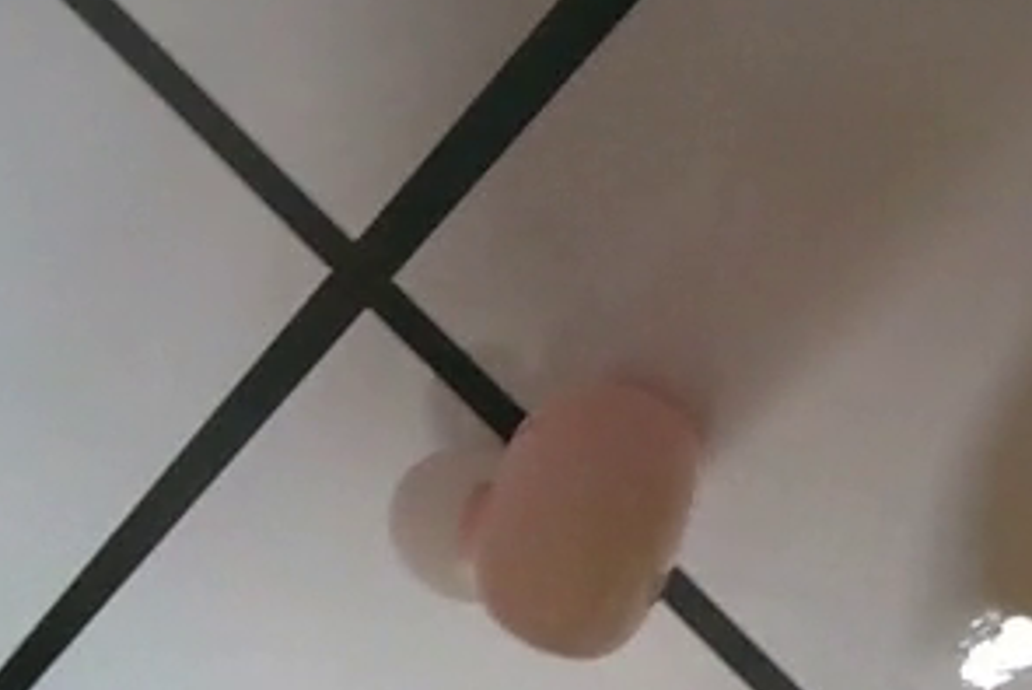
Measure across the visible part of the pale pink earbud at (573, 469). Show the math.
Physical size ≈ 1.9 cm
Opposite edges: (489, 607), (626, 383)
Size in pixels = √((626 − 489)² + (607 − 383)²) = 263 px
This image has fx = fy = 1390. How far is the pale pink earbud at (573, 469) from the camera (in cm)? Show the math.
Depth = focal length × physical size ÷ size in pixels = 1390 × 1.9 ÷ 263 = 10.0 cm
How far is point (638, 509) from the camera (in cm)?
9.7
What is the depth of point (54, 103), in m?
0.112
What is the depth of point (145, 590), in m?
0.136
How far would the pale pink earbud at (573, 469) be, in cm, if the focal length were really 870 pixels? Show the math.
Depth = focal length × physical size ÷ size in pixels = 870 × 1.9 ÷ 263 = 6.3 cm
